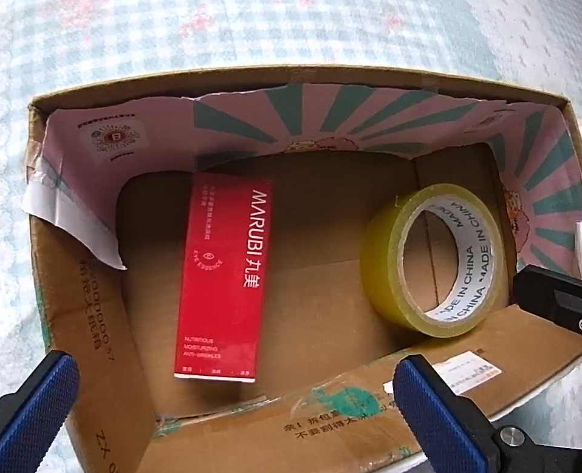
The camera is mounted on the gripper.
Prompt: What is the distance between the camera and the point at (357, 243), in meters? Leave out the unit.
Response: 0.238

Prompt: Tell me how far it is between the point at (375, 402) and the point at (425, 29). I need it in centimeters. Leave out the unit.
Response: 30.5

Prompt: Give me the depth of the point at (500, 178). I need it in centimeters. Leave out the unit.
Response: 28.0

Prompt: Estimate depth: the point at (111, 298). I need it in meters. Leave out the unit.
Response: 0.174

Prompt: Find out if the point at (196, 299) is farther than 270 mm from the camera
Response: no

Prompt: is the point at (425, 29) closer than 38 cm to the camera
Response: yes

